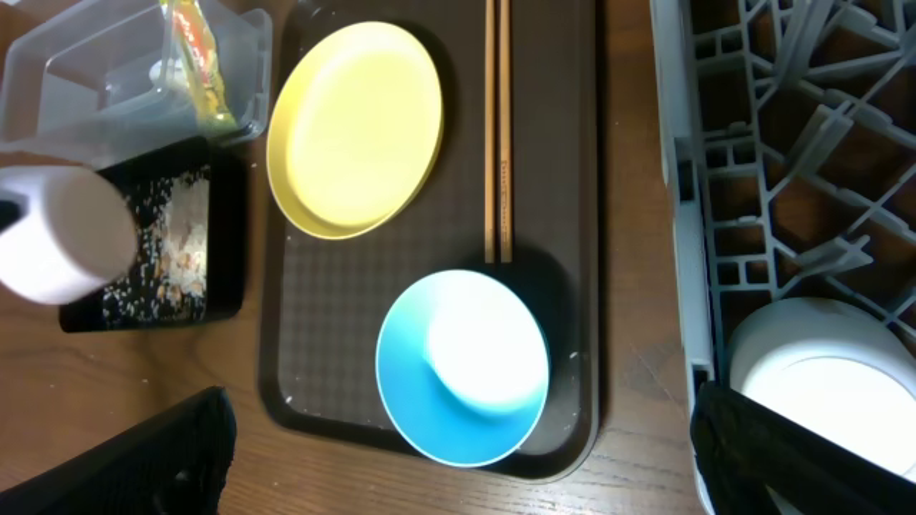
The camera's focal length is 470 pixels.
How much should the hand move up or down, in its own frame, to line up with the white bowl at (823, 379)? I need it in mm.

36 mm down

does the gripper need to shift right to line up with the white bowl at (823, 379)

Yes

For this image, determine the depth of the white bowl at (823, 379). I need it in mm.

Roughly 162 mm

